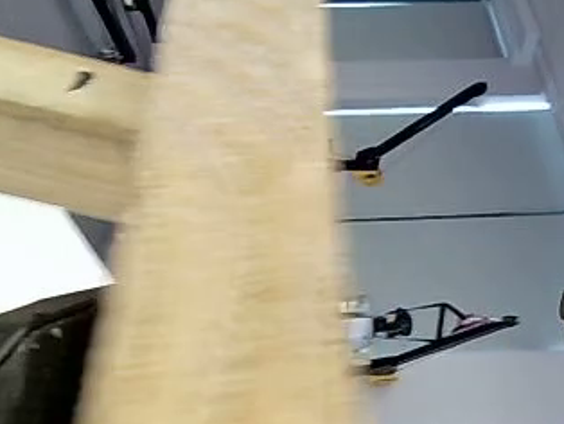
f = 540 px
Distance of the seat board near <246, 290> from the lens? Report lengths in cm.
~7.0 cm
Distance to the spot at <9, 72> exceeds distance to the spot at <230, 184> by how much? Report lengths in cm.
~2.5 cm
I want to know how far the spot at <270, 96> is from the camera. Report lengths in cm.
~8.7 cm
